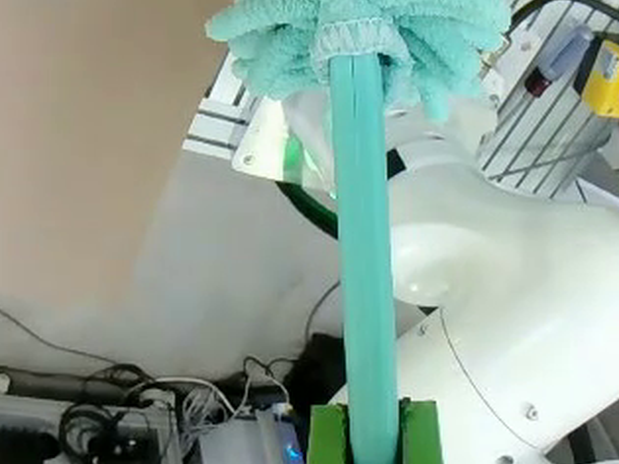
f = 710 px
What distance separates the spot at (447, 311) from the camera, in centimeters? 41.9 centimeters
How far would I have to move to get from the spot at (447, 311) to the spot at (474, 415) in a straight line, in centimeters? 6.7 centimeters
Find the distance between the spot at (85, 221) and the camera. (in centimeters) 53.2 centimeters
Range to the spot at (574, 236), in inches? 15.0 inches
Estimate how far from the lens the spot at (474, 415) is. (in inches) 15.1 inches
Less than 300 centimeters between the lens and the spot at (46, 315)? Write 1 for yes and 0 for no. 1
